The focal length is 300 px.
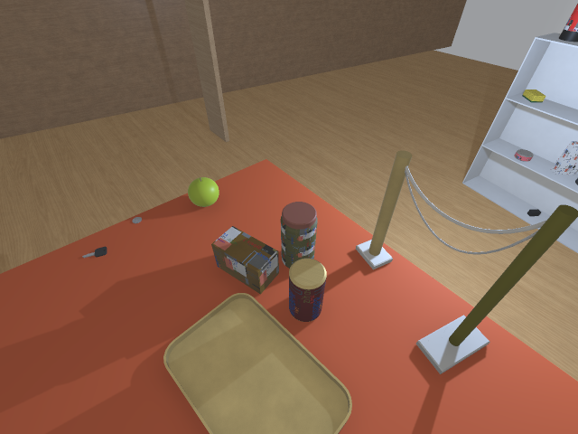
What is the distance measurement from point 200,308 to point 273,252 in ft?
0.60

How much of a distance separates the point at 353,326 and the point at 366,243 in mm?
209

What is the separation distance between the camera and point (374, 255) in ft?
2.23

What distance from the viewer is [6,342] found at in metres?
0.55

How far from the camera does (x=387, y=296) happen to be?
62.2 cm

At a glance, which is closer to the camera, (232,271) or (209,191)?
(232,271)

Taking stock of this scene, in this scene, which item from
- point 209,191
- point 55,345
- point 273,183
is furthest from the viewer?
point 273,183

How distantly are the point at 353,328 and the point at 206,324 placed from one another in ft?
0.93

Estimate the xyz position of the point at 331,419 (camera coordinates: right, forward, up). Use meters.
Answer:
(0.067, 0.462, -0.314)

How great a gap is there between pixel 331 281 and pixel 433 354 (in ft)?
0.74

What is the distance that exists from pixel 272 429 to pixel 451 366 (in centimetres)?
31.5

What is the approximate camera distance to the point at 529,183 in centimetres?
186.9

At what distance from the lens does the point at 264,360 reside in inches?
20.69

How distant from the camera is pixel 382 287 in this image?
638 mm

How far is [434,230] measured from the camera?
5.738 feet

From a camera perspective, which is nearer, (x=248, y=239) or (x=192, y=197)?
(x=248, y=239)

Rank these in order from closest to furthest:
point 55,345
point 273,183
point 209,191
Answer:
point 55,345 < point 209,191 < point 273,183

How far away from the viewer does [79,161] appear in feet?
7.46

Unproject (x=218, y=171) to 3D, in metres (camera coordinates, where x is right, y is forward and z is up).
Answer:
(-0.520, 2.181, 0.335)

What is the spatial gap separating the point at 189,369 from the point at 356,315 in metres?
0.32

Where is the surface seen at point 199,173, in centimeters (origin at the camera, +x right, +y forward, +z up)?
(-65.4, 216.4, 31.9)

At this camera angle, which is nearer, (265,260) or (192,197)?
(265,260)

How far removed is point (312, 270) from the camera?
1.707ft
